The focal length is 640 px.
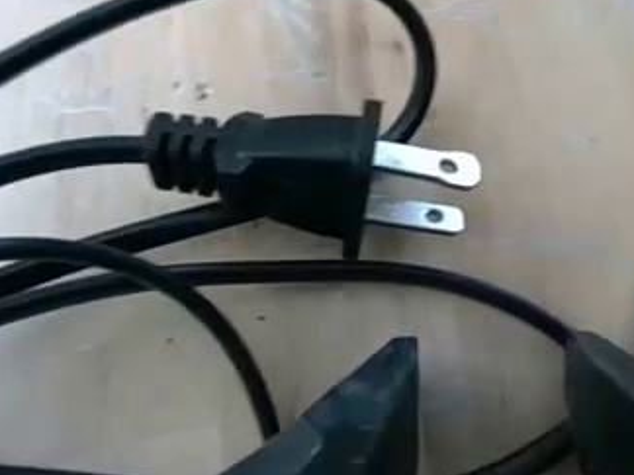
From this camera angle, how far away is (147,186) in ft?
0.421

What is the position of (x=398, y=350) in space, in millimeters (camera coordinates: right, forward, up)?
(12, 96, -17)

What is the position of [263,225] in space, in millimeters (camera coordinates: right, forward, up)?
(-9, 122, 2)

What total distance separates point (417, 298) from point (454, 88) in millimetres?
44

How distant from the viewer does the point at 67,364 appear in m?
0.120

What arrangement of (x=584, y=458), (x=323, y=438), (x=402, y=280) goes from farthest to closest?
(x=402, y=280), (x=584, y=458), (x=323, y=438)

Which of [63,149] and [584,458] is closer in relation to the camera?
[584,458]

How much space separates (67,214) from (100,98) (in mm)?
24

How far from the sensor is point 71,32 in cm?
13.7

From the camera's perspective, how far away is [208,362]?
0.116 meters

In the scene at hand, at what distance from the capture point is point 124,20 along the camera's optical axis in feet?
0.456

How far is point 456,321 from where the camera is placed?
0.112 metres

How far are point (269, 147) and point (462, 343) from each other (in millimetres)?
47

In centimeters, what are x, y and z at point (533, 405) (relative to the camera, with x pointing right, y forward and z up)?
(3.7, 10.6, -2.9)

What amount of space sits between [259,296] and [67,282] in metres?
0.032

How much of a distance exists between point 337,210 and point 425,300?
0.93 inches

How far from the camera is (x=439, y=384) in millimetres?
109

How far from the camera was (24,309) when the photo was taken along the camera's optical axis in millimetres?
118

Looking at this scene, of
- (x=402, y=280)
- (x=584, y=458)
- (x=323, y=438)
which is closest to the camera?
(x=323, y=438)

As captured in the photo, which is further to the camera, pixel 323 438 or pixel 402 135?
pixel 402 135

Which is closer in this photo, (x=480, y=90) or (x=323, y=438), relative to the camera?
(x=323, y=438)

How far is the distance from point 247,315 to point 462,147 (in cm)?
5.2

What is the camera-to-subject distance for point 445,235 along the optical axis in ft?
0.386
